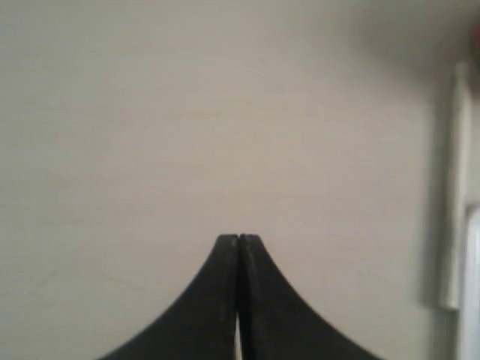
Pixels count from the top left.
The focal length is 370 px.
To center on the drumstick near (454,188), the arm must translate right.
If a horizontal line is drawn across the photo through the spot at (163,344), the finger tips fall above it.
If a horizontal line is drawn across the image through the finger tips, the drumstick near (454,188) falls above it.
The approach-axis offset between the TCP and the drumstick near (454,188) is 19.2cm.
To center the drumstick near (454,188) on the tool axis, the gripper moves 18.4cm to the right and 6.1cm down.
